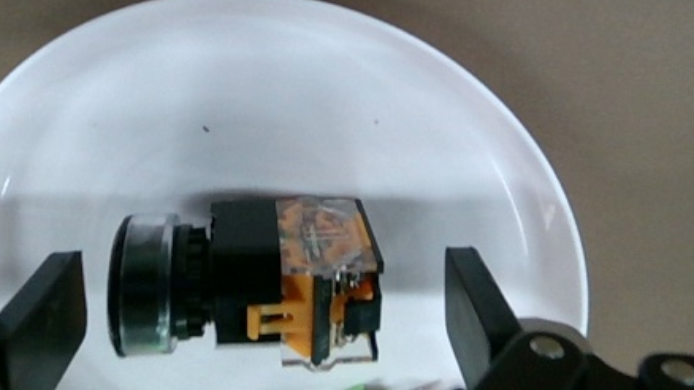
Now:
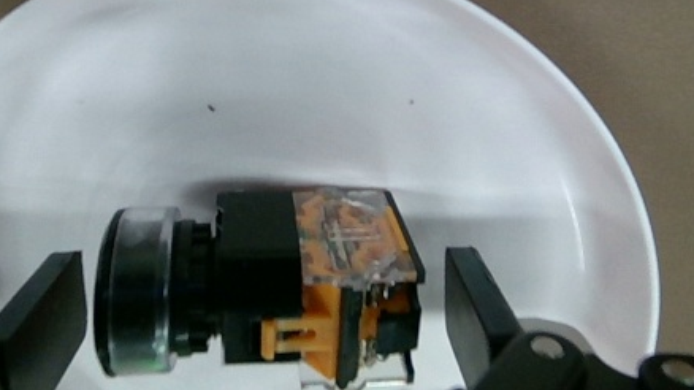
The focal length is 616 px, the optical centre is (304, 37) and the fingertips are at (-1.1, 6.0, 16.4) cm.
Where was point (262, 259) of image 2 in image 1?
[248, 255]
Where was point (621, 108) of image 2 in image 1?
[553, 126]
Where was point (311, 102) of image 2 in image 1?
[291, 123]
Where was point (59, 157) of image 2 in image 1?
[75, 172]
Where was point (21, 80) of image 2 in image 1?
[43, 107]
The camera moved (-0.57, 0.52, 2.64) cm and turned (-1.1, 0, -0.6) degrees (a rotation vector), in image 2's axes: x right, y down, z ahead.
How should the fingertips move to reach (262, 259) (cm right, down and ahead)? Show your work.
Match in image 1: (248, 255)
Lens distortion: small
Corrected for the turn = (248, 255) rotated by (1.1, 0, 0.6) degrees = (246, 241)
Disparity in y = 241 - 259 = -18 px
Pixels from centre = 241 - 37 = 204 px
Depth = (focal length · move down - pixels from centre · move ahead) / disparity = (616 · 0.52 - 204 · 2.64) / (-18) = (320.32 - 538.56) / (-18) = -218.24 / (-18) = 12.1 cm
Right of the camera = (x - centre x) · depth / focal length = (262 - 304) · 12.1 / 616 = -0.8 cm
Down from the camera = (y - centre y) · depth / focal length = (259 - 37) · 12.1 / 616 = 4.4 cm
Offset = (right, down, depth) - fingertips = (-0.8, 4.4, 12.1) - (-1.1, 6.0, 16.4) = (0.3, -1.6, -4.3) cm
Is that point where the fingertips would close? no
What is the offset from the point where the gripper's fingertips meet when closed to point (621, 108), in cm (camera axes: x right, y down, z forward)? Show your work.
Match in image 1: (553, 126)
Lens distortion: small
Corrected for the turn = (553, 126) rotated by (1.1, 0, 0.6) degrees = (551, 117)
Disparity in x = 551 - 621 = -70 px
Pixels from centre = 551 - 304 = 247 px
Depth = (focal length · move right - pixels from centre · move ahead) / disparity = (616 · (-0.57) - 247 · 2.64) / (-70) = (-351.12 - 652.08) / (-70) = -1003.2 / (-70) = 14.3 cm
Right of the camera = (x - centre x) · depth / focal length = (621 - 304) · 14.3 / 616 = 7.4 cm
Down from the camera = (y - centre y) · depth / focal length = (108 - 37) · 14.3 / 616 = 1.6 cm
Offset = (right, down, depth) - fingertips = (7.4, 1.6, 14.3) - (-1.1, 6.0, 16.4) = (8.5, -4.4, -2.1) cm
Is that point where the fingertips would close? no
